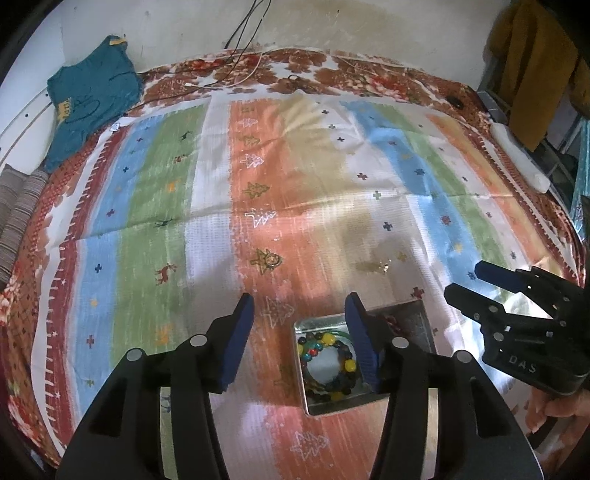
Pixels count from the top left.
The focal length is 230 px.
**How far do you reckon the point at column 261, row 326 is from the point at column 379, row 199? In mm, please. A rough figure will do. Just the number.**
265

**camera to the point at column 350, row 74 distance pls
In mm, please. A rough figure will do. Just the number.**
650

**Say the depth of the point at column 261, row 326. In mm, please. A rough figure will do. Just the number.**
238

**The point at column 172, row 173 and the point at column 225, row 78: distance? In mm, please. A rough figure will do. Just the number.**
465

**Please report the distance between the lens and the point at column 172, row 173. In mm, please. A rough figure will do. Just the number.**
346

